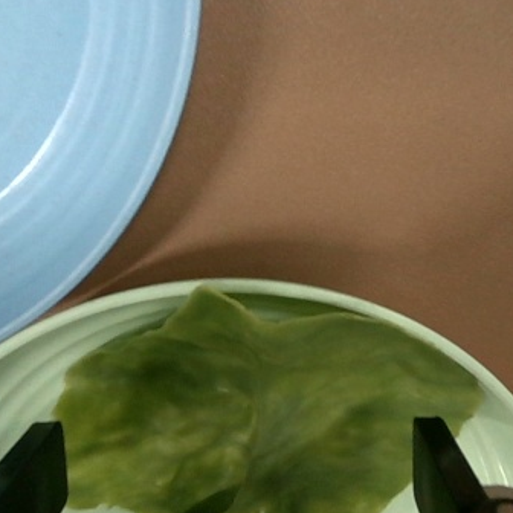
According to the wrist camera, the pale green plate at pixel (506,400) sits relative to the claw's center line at 1.2 cm up.
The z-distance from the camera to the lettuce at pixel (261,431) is 16.9 cm.
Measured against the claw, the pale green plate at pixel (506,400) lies right.
